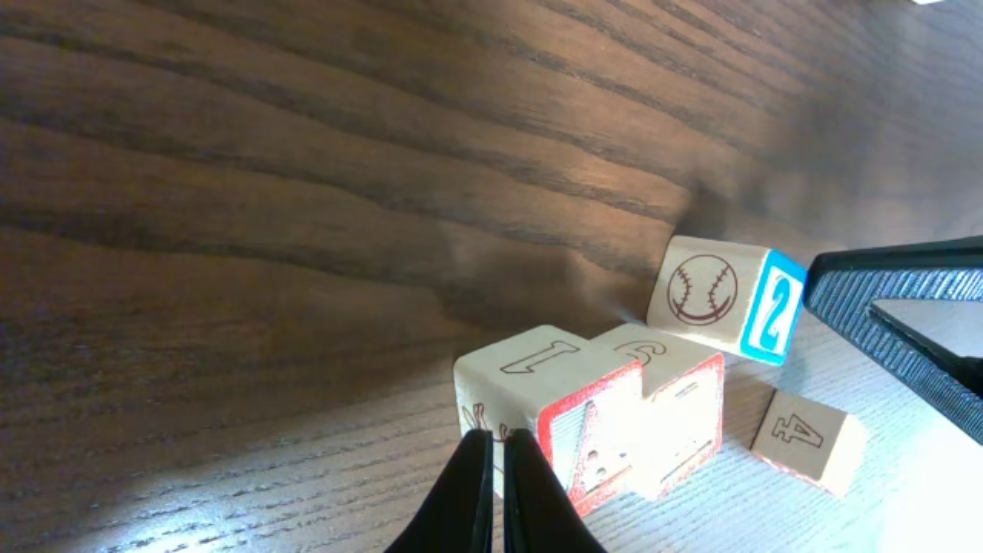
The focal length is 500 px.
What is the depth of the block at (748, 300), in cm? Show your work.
Physical size ≈ 4.1 cm
Edge pixels: (659, 275), (798, 314)
Apparent size = √((798 - 659)² + (314 - 275)²) = 144 px
Distance from the camera = focal length × physical size / apparent size = 500 × 4.1 / 144 = 14.2 cm
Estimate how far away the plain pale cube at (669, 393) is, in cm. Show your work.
Physical size ≈ 3.7 cm
Edge pixels: (652, 330), (690, 472)
Apparent size = √((690 - 652)² + (472 - 330)²) = 147 px
Distance from the camera = focal length × physical size / apparent size = 500 × 3.7 / 147 = 12.6 cm
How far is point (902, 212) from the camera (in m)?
0.28
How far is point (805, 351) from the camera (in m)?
0.23
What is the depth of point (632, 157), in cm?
13.7
